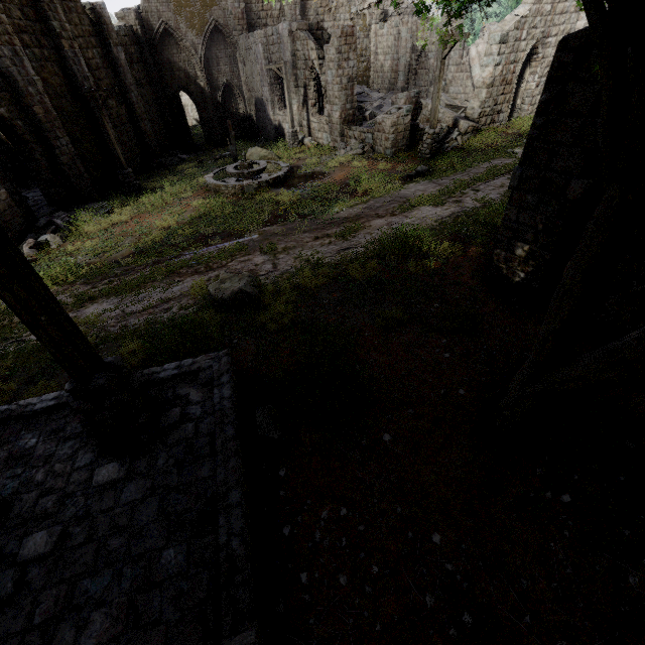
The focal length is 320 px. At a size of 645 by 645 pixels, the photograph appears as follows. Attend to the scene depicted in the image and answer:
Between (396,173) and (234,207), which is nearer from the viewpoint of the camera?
(234,207)

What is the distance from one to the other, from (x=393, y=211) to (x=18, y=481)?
1168cm

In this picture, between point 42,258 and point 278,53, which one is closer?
point 42,258

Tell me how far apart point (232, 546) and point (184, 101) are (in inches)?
2233

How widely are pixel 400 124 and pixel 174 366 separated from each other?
651 inches

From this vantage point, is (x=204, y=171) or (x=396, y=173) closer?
(x=396, y=173)

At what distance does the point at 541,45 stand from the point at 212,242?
22604mm

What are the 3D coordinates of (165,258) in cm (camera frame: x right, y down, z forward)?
(-519, -212, 1067)

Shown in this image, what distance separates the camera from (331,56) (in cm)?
1792

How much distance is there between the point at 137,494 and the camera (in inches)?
166

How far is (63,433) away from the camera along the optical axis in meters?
5.02

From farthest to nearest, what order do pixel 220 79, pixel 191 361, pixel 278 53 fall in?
pixel 220 79
pixel 278 53
pixel 191 361

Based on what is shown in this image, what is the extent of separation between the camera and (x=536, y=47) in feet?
61.5

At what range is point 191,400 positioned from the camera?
17.4 feet

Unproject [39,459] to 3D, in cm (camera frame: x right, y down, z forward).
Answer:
(-414, 200, 472)

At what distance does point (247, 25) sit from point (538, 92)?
23.3 metres

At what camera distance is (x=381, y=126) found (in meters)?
16.7

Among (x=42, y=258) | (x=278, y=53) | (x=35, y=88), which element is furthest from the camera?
(x=278, y=53)

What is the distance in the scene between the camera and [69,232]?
13.3 meters

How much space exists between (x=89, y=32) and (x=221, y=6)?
479 inches

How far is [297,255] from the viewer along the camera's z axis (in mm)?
9961

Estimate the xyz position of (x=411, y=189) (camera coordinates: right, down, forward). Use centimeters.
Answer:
(358, -533, 1296)

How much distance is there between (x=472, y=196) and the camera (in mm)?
12023
